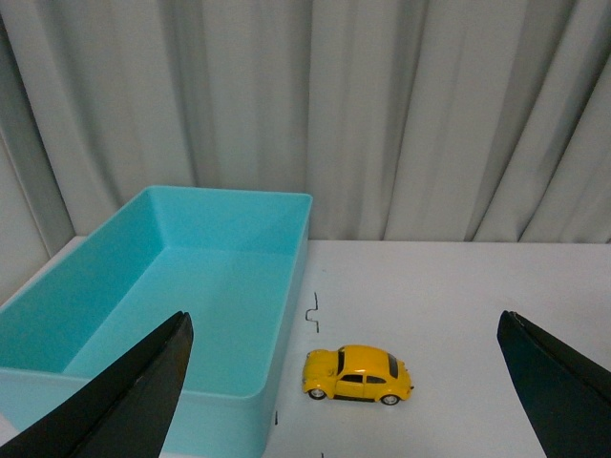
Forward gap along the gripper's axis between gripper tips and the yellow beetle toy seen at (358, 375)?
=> 16.3 centimeters from the fingertips.
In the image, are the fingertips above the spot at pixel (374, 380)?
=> Yes.
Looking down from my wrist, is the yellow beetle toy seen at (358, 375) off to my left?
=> no
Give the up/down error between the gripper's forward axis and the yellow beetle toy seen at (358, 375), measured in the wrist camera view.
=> I'd say 22.1 centimeters down.
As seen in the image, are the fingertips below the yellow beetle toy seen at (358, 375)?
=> No.
